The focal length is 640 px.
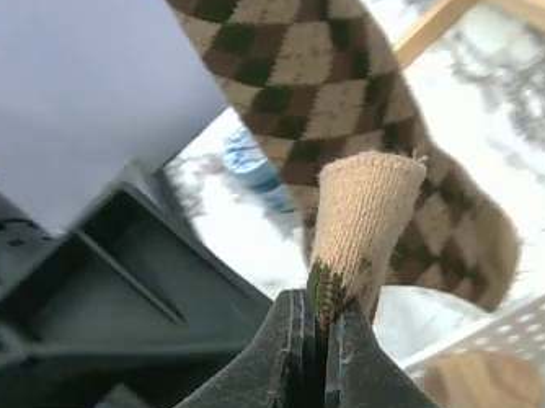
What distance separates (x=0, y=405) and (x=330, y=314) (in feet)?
0.456

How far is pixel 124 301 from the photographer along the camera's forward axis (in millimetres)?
214

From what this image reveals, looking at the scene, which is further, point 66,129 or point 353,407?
point 66,129

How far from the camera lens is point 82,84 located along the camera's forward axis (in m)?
0.743

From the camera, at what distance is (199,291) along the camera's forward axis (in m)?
0.211

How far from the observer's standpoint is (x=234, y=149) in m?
0.605

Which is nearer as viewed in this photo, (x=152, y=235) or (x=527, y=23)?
(x=152, y=235)

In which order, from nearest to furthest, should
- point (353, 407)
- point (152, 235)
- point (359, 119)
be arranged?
point (353, 407) → point (152, 235) → point (359, 119)

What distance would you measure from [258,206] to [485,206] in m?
0.323

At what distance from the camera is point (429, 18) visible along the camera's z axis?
60.6 centimetres

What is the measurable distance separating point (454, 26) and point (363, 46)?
408 mm

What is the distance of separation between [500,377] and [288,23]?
0.251 metres

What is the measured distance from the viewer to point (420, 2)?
66.0 centimetres

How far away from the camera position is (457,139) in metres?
0.544

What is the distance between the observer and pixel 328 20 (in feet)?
0.765

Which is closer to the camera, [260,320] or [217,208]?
[260,320]

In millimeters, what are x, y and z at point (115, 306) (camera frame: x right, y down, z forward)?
(-51, 33, 214)

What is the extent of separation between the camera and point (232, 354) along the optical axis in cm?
20.0

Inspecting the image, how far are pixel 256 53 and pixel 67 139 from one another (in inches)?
23.65

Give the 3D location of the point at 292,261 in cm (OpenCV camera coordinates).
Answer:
(2.0, 5.3, 59.0)

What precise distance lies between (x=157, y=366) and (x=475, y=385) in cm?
21.9

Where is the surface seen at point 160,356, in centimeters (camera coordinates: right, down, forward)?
(-3.4, 4.7, 20.0)

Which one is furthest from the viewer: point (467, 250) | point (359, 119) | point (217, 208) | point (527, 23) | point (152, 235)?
point (217, 208)
